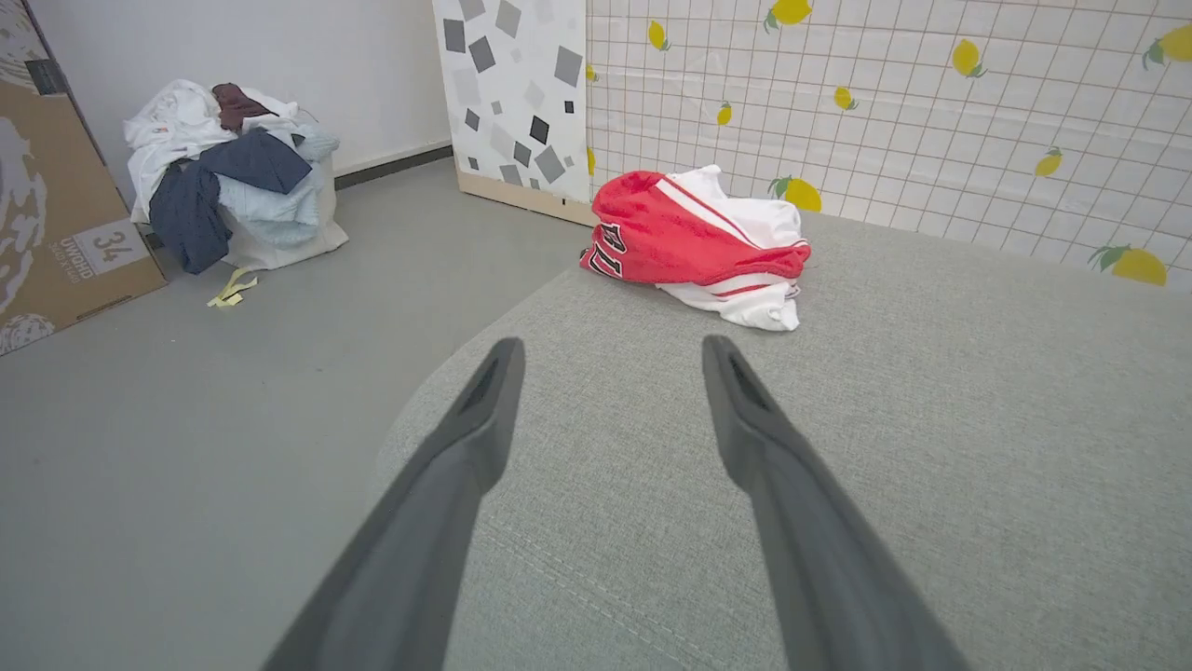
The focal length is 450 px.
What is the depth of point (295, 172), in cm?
102.8
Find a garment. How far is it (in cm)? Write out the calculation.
Position in the image: (694, 243)
Edges: (595, 196), (801, 273)
Apparent size = √((801 − 595)² + (273 − 196)²) = 220 px
Actual size ≈ 19.1 cm
Depth = focal length × actual size ÷ apparent size = 450 × 19.1 ÷ 220 = 39.1 cm
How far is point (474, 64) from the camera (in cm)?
129.2
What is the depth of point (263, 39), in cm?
127.7
